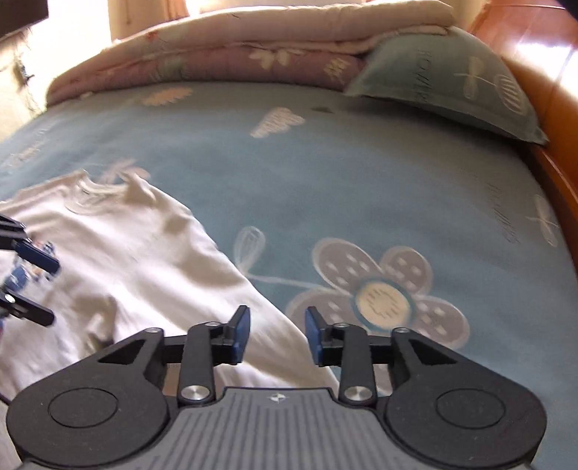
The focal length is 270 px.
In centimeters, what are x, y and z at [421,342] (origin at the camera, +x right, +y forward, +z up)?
(4.5, 7.9, -3.5)

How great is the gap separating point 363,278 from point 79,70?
4.784 ft

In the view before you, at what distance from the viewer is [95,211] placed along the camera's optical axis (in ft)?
0.974

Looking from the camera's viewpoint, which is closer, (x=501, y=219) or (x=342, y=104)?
(x=501, y=219)

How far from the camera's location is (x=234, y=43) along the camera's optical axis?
647 millimetres

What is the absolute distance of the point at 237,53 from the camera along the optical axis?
0.646m

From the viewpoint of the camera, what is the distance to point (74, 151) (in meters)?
0.440

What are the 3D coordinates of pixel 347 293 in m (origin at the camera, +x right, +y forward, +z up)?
(0.050, 0.229, -0.050)

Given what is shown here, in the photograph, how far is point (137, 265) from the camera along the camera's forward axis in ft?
0.783

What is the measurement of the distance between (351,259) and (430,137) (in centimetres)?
33.5

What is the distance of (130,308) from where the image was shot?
0.202m

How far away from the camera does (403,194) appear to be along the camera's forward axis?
1.052 feet

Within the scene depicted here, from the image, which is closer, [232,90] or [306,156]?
[306,156]

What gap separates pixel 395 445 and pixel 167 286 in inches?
8.87

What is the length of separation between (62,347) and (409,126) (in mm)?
602

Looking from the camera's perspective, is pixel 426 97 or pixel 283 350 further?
pixel 426 97

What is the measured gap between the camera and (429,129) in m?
0.458
